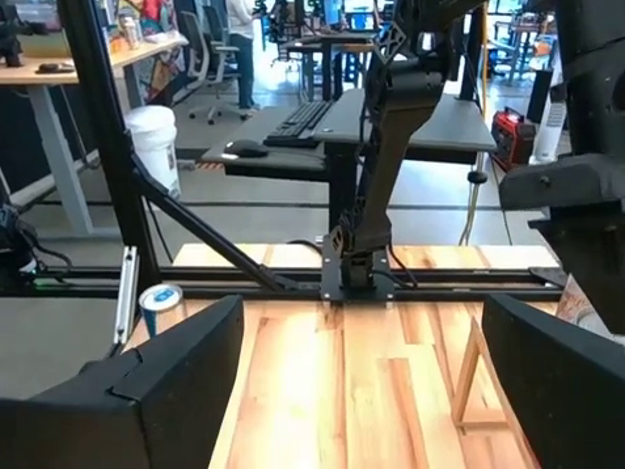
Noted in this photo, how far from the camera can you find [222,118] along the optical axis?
15.489ft

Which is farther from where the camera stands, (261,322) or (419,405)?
(261,322)

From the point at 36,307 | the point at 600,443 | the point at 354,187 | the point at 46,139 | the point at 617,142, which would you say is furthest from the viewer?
the point at 46,139

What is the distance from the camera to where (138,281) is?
2.338 ft

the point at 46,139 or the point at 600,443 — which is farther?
the point at 46,139

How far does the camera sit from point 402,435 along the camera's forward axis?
0.514 m

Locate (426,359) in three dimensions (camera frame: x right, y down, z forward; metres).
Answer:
(0.170, 0.186, 0.621)

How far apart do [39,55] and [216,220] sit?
51.57 inches

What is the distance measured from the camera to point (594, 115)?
235 millimetres

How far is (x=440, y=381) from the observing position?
0.584 meters

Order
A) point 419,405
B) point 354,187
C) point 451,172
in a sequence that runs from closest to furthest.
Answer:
point 419,405
point 354,187
point 451,172

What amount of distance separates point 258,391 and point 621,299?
18.22 inches

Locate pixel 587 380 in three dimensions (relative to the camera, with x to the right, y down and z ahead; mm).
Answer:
(46, 25, 69)

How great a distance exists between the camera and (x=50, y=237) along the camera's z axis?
260.7 cm

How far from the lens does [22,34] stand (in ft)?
7.380

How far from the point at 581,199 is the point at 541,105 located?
4.110 m

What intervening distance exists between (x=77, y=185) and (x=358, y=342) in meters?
2.339

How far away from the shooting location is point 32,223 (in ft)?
9.117

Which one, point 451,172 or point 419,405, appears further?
point 451,172

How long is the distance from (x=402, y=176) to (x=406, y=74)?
3.193 m

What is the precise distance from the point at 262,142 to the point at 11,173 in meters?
2.368

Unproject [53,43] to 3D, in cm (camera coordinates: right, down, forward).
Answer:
(-137.9, -101.5, 228.0)

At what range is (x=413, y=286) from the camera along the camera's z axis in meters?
0.750
